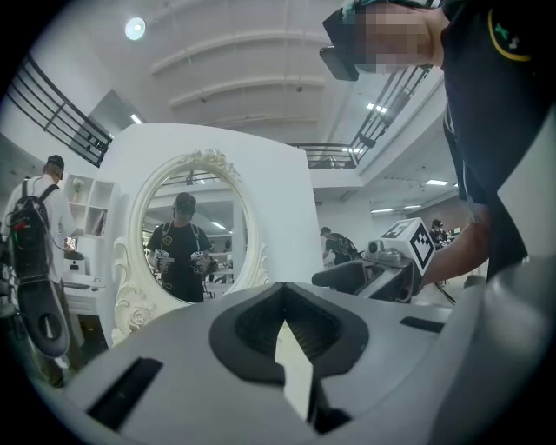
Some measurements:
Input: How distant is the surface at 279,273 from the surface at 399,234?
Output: 76.3 centimeters
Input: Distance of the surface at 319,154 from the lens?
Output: 331.9 centimeters
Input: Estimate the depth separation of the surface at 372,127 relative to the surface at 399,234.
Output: 216.7 centimeters
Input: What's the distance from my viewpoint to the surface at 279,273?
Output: 83.3 centimeters
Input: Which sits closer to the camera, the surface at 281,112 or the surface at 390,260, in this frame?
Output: the surface at 390,260
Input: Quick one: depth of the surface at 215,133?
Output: 119.0 centimeters
